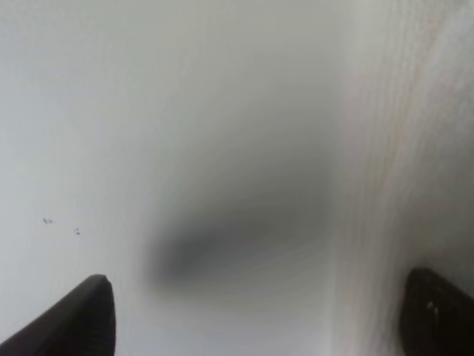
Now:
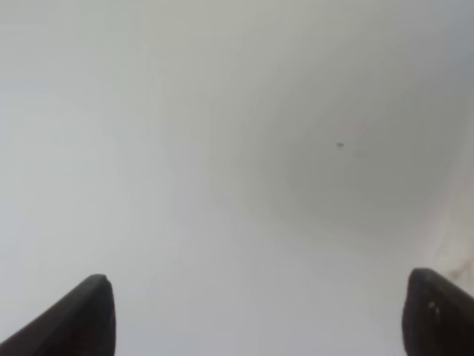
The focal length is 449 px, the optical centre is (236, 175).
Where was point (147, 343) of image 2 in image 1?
out of view
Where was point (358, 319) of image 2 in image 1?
out of view
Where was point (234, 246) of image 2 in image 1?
out of view
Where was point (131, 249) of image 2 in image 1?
out of view
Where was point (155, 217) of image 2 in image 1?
out of view
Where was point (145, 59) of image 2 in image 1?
out of view
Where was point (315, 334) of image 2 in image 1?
out of view
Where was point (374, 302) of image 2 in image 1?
out of view
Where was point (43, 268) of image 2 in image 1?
out of view
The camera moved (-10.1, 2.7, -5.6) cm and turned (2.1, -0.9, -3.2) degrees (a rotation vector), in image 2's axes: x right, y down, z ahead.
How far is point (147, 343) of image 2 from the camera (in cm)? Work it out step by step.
In image 1: out of view, so can't triangulate
Estimated depth ≈ 21.5 cm
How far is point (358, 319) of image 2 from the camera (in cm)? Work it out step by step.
In image 1: out of view, so can't triangulate
Estimated depth ≈ 20.9 cm
